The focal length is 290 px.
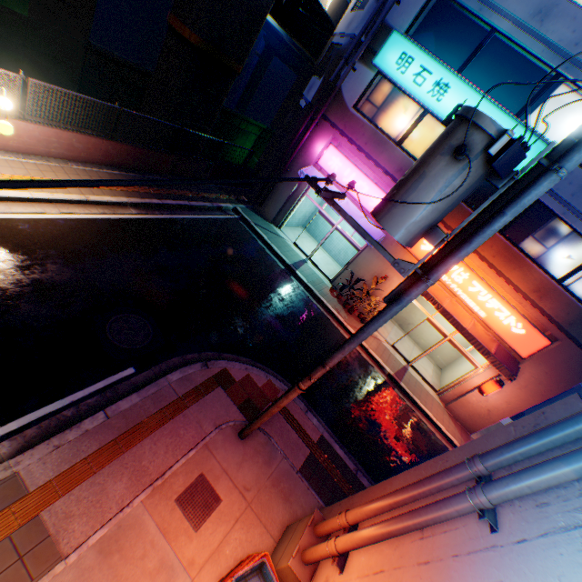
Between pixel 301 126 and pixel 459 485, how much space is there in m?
14.5

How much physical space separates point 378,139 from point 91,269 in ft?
39.5

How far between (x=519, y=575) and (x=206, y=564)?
4658 mm

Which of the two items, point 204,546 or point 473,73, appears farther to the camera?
point 473,73

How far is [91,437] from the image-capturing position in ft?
16.9

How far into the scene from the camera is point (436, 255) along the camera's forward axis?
13.6 feet

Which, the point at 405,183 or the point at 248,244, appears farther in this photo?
the point at 248,244

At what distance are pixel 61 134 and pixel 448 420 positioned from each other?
60.2 feet

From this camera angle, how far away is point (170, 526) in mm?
4988

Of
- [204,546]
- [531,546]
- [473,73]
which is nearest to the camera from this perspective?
[531,546]

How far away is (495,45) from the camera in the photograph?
10750 mm

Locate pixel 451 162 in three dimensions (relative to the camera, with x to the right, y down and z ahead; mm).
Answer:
(1891, -1516, 3428)

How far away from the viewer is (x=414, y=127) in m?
12.1

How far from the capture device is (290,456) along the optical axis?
7234 mm

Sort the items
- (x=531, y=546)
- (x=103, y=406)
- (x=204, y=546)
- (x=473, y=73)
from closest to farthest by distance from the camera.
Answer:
(x=531, y=546) < (x=204, y=546) < (x=103, y=406) < (x=473, y=73)

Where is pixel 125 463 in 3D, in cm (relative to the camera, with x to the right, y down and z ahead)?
(-295, 308, 521)

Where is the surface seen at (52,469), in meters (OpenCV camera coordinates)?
(-3.77, 2.83, 4.60)

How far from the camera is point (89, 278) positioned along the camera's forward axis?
296 inches

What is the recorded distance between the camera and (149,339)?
24.2 ft

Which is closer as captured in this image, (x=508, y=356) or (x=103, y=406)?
(x=103, y=406)

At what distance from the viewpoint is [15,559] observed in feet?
12.6

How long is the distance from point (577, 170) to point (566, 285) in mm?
4194

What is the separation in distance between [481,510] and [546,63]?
538 inches
